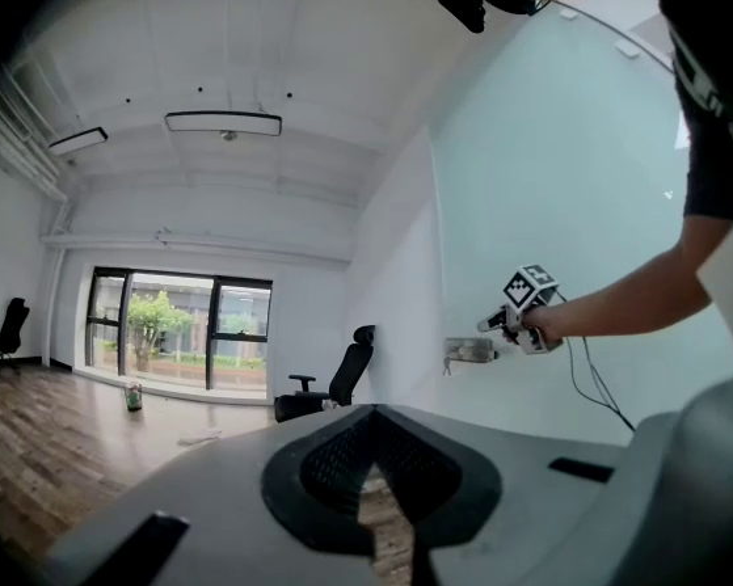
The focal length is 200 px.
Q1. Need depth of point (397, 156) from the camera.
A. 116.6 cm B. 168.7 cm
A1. B

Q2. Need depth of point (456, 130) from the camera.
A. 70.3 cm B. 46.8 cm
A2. A

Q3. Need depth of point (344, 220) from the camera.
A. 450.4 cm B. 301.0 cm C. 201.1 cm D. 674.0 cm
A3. B

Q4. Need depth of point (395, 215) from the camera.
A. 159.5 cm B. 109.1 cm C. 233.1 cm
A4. A

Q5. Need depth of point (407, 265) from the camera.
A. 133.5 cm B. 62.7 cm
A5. A

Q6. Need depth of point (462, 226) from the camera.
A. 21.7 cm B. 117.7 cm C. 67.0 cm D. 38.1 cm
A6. C

